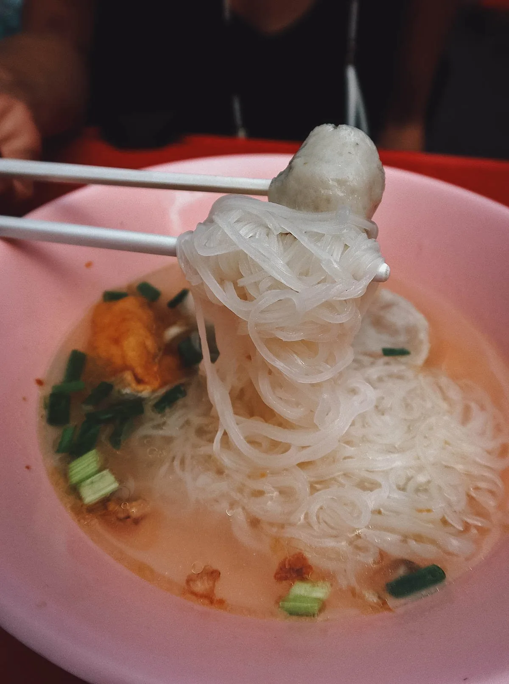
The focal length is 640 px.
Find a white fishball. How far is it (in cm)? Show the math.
Position in the image: (331, 173)
Edges: (270, 187), (381, 162)
Apparent size = √((381 - 270)² + (187 - 162)²) = 114 px
Physical size ≈ 3.3 cm
Distance = focal length · physical size / apparent size = 640 · 3.3 / 114 = 18.5 cm
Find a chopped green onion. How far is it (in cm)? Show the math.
Position in the image: (416, 581)
Edges: (387, 591), (443, 571)
Apparent size = √((443 - 387)² + (591 - 571)²) = 59 px
Physical size ≈ 1.7 cm
Distance = focal length · physical size / apparent size = 640 · 1.7 / 59 = 18.4 cm
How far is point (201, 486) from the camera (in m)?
0.21
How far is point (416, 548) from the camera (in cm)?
19.6
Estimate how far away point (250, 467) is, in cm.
21.1
